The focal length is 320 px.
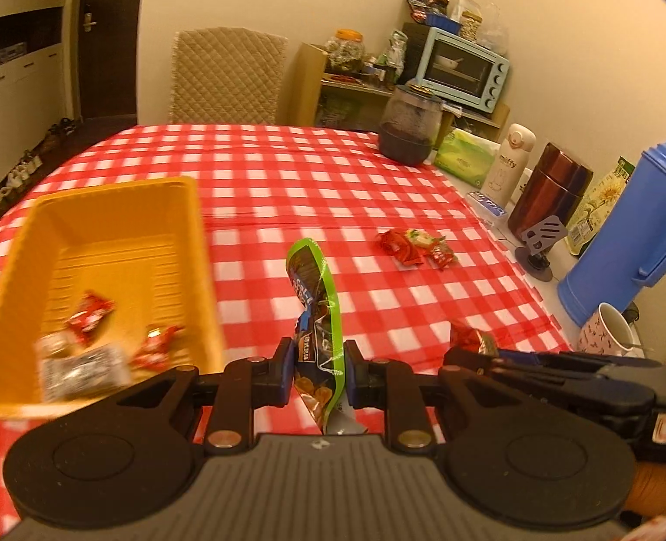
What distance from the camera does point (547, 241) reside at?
0.46 m

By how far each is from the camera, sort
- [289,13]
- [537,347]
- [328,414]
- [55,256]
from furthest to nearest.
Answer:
1. [289,13]
2. [537,347]
3. [55,256]
4. [328,414]

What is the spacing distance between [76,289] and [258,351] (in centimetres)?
21.9

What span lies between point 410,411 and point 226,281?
0.978ft

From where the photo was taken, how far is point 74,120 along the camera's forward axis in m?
2.08

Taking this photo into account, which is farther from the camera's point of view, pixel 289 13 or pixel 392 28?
pixel 392 28

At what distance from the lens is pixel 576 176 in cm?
44.7

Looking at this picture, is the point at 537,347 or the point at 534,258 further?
the point at 534,258

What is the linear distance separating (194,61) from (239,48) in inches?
6.90

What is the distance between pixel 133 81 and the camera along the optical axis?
2.20m

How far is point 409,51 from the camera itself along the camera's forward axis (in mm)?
1157

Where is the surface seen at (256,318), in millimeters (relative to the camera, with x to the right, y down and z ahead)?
(-75, 47, 311)

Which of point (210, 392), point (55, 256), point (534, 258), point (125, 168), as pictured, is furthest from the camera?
point (534, 258)

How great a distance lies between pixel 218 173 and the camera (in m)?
0.49

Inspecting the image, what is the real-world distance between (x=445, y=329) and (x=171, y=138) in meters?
0.60

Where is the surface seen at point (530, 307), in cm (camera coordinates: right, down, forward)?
(29.8, 5.6, 42.0)

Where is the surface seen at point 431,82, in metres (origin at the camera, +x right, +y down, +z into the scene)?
(0.426, -0.792, 1.161)

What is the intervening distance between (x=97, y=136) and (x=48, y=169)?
60.0 centimetres

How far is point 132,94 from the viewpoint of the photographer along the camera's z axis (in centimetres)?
228.4

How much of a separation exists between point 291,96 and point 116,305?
1354 mm

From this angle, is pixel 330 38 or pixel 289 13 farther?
pixel 330 38

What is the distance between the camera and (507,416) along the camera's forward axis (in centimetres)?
6.3

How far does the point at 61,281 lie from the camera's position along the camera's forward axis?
27.1 centimetres
